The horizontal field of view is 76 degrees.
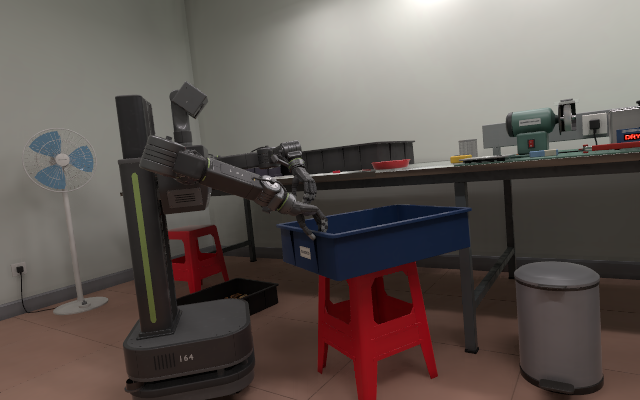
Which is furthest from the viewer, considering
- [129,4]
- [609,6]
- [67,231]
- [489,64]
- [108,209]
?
[129,4]

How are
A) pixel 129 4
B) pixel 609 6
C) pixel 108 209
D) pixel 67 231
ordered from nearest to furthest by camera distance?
pixel 609 6
pixel 67 231
pixel 108 209
pixel 129 4

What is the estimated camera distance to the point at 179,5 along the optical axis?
12.865 ft

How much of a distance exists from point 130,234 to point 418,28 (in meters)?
2.277

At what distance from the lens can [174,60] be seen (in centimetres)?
385.3

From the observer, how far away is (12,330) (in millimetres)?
2447

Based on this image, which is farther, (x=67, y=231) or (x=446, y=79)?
(x=67, y=231)

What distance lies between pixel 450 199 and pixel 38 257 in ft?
9.403

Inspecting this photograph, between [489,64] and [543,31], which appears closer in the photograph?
[543,31]

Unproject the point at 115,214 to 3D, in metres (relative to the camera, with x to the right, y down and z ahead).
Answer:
(-1.650, 0.117, 3.329)

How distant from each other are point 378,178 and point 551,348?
2.856 ft

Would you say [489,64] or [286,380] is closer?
[286,380]

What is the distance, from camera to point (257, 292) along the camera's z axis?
232.3cm

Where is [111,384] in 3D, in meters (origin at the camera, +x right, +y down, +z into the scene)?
(-0.841, 0.744, 1.665)

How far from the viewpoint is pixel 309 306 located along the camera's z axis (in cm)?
236.4

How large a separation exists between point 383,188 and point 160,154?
2.229 meters

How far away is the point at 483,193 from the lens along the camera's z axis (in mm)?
2683

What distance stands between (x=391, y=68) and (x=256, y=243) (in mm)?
1957

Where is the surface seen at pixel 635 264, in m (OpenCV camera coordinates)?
(1.742, 0.356, 2.278)

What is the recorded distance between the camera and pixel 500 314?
199.1cm

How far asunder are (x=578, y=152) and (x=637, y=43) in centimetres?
108.7

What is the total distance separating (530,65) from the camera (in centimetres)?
244.9

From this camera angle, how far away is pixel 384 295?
168.1 centimetres
